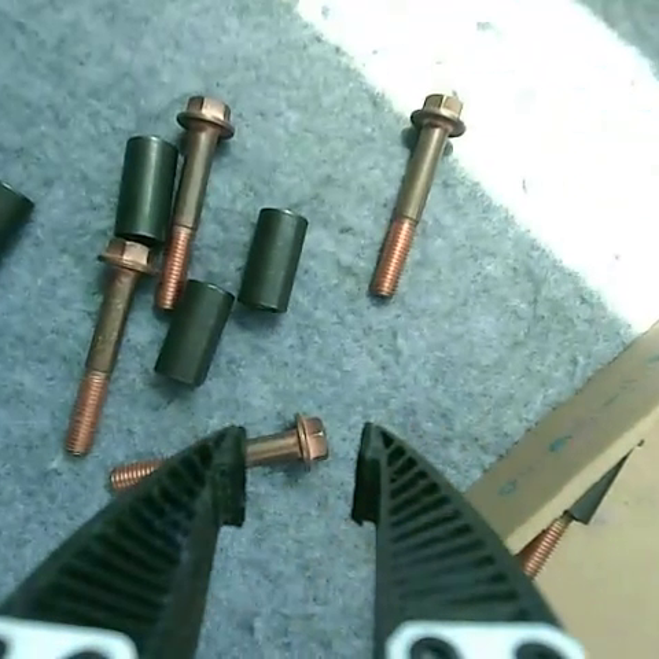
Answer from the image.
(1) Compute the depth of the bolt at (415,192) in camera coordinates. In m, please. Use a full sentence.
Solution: From the viewpoint of this photo, the bolt at (415,192) is 0.222 meters away.
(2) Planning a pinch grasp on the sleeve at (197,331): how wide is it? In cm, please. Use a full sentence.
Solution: The width across the sleeve at (197,331) works out to 1.8 centimeters.
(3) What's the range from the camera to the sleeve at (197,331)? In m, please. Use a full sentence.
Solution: In this image, the depth of the sleeve at (197,331) is roughly 0.206 meters.
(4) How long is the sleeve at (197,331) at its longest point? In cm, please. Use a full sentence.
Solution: End to end, the sleeve at (197,331) spans about 3.4 centimeters.
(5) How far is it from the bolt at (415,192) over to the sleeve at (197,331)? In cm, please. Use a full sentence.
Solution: In the real scene, the bolt at (415,192) and the sleeve at (197,331) are separated by 9.2 centimeters, point to point.
